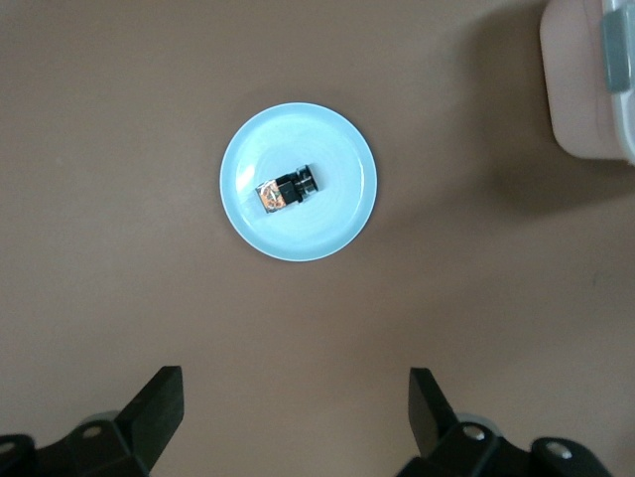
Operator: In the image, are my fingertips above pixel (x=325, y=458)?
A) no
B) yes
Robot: B
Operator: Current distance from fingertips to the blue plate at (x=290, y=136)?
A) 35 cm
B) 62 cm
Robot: A
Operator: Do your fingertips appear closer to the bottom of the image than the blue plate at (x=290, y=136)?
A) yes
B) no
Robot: A
